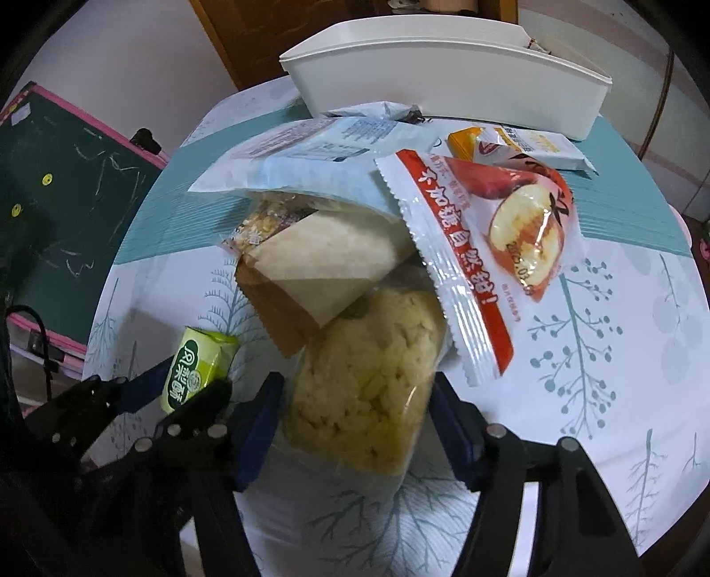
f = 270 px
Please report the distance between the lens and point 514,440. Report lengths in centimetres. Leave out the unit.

6.6

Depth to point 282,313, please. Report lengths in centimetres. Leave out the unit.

10.2

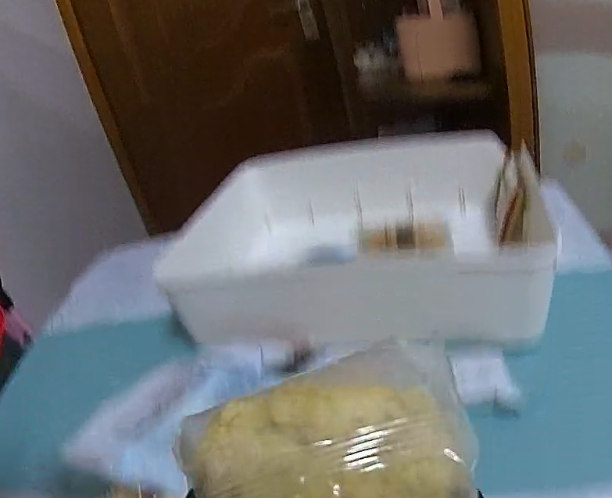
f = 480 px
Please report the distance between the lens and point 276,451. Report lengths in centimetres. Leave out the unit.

8.8

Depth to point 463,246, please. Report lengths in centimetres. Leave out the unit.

46.4

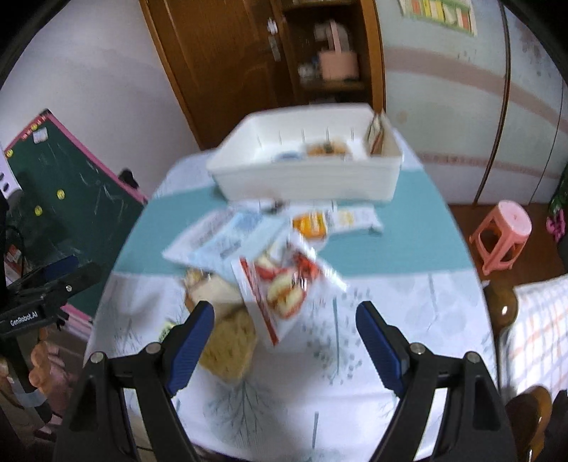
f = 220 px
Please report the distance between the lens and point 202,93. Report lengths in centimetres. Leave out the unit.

122.5

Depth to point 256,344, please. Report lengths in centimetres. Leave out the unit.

22.9

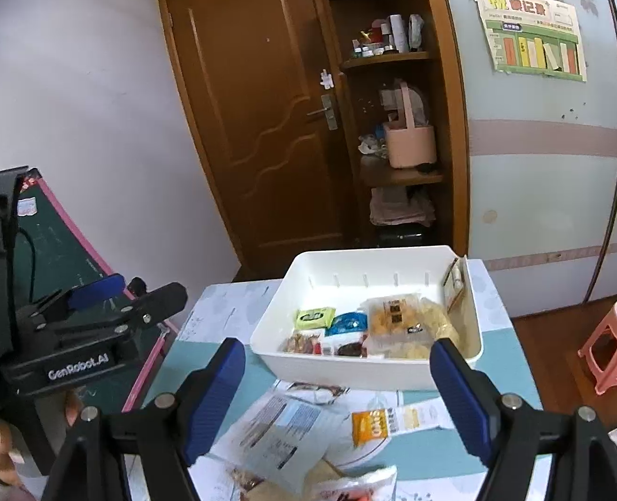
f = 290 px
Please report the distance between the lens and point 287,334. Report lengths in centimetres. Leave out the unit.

48.8

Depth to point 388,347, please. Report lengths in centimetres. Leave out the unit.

38.7

